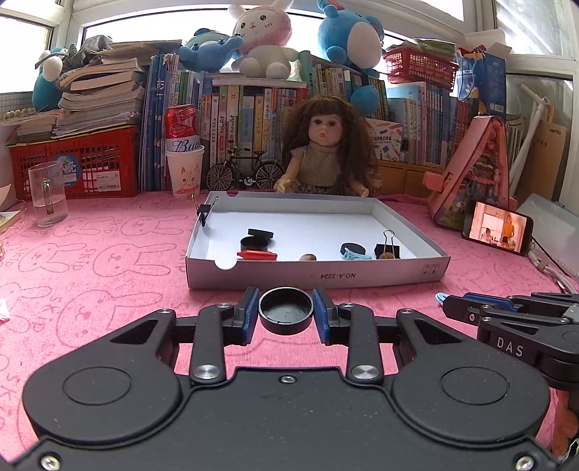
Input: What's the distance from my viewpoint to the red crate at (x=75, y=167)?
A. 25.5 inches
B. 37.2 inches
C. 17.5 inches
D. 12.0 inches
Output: C
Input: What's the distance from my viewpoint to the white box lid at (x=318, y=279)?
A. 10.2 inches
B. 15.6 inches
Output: A
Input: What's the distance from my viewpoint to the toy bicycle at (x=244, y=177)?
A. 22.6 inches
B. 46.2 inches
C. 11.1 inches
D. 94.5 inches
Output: A
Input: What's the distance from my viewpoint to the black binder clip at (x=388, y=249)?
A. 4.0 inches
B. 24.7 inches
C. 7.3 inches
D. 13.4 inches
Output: D
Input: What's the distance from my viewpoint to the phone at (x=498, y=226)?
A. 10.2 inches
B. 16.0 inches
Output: B
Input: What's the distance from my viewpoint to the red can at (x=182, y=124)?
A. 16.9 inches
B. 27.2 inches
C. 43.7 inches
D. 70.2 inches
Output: A
